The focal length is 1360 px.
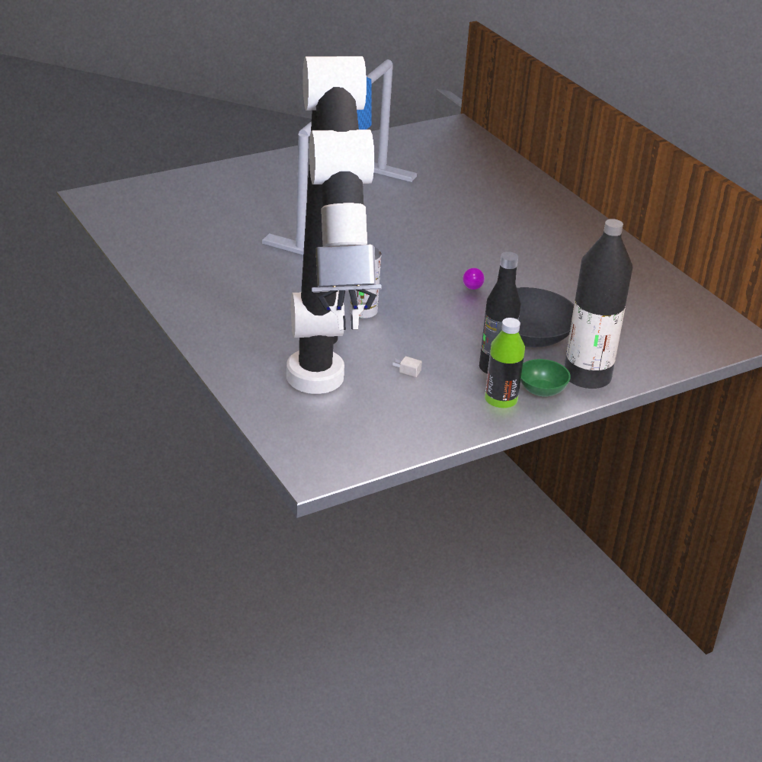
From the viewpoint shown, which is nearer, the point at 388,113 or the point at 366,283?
the point at 366,283

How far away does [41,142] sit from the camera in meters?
4.947

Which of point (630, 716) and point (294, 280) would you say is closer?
point (294, 280)

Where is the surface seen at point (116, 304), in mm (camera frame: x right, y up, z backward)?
(-795, 230, -4090)

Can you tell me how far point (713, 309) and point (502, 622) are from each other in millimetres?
891

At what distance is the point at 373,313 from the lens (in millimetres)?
2577

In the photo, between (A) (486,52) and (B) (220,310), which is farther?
(A) (486,52)

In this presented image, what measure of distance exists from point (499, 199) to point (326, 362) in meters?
0.824

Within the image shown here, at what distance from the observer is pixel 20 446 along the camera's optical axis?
138.42 inches

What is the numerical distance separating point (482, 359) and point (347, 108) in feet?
2.140

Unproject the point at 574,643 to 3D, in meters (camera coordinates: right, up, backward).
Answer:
(0.433, -0.589, -3.056)

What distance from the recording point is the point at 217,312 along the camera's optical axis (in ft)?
8.429

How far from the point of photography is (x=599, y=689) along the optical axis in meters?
2.947

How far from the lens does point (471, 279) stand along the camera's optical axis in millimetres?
2660

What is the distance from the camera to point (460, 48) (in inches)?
191.86

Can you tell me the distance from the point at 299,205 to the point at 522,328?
51.4 cm

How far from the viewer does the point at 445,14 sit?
482.6 centimetres

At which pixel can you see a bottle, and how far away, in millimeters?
(505, 366), 2319 millimeters
